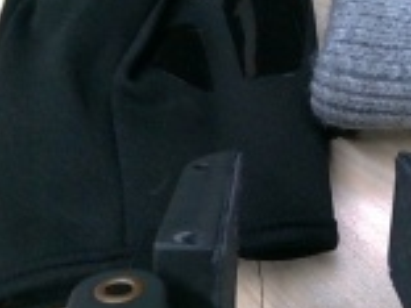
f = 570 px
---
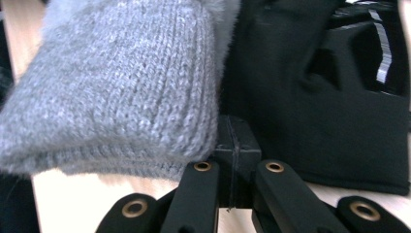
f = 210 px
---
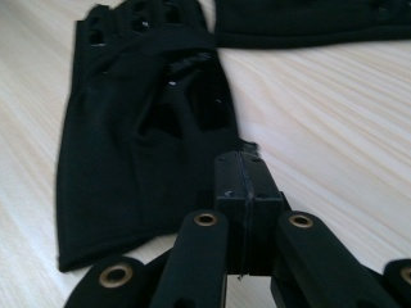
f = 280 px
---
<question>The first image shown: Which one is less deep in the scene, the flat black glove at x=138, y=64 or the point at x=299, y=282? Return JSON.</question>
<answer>{"answer": "point at x=299, y=282"}</answer>
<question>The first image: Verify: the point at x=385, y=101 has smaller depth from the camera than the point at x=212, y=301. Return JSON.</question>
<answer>{"answer": false}</answer>
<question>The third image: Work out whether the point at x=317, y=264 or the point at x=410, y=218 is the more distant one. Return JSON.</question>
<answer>{"answer": "point at x=410, y=218"}</answer>
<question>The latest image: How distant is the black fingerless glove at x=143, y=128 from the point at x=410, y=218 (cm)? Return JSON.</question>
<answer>{"answer_cm": 13.9}</answer>
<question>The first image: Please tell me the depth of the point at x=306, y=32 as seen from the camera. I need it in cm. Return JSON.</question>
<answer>{"answer_cm": 16.3}</answer>
